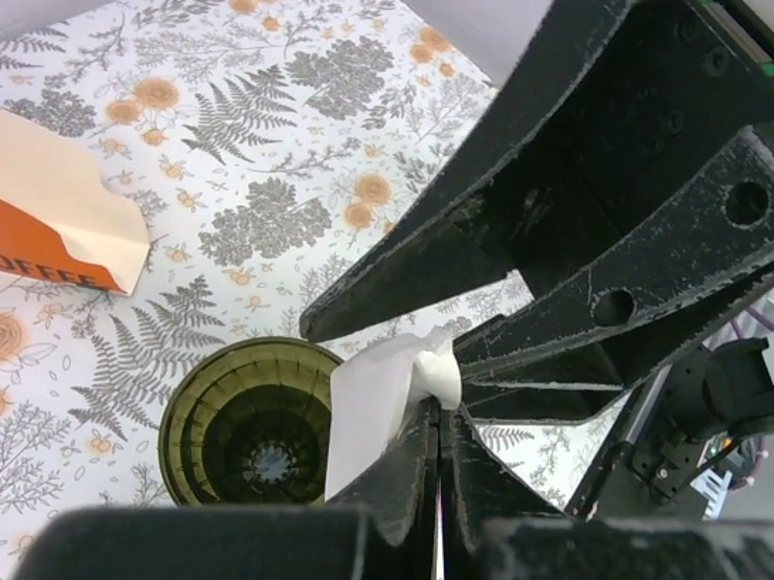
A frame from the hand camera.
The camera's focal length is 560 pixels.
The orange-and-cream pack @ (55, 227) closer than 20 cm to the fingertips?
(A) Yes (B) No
B
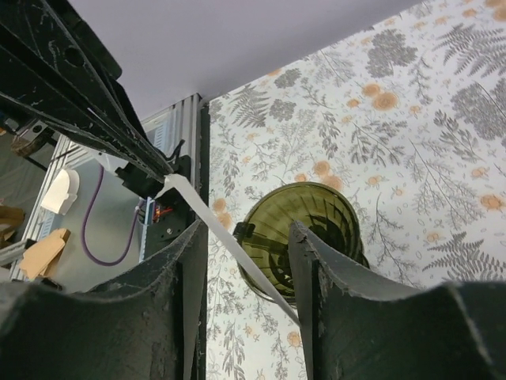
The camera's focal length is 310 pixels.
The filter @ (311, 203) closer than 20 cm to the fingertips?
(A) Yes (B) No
A
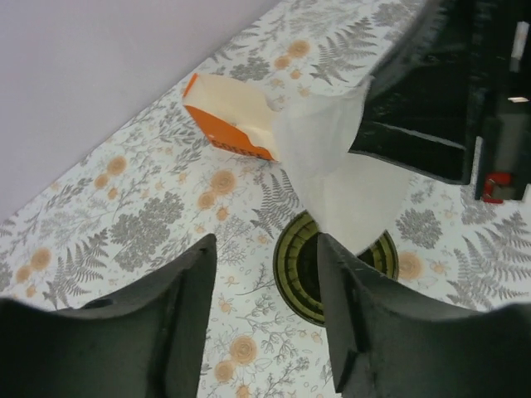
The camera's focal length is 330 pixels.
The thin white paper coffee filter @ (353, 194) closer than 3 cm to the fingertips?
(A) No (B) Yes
A
